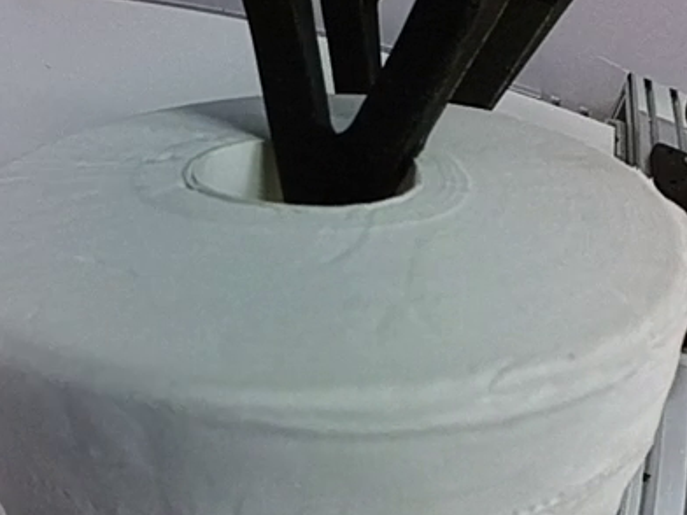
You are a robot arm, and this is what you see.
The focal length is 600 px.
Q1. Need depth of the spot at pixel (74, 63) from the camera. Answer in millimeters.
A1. 495

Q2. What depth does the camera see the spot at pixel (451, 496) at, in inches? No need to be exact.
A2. 2

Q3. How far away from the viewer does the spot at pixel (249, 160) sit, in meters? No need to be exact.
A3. 0.10

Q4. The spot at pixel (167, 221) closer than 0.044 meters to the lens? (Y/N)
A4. N

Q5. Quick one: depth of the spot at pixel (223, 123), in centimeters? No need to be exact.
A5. 11

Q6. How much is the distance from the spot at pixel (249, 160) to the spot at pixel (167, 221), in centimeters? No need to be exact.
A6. 3

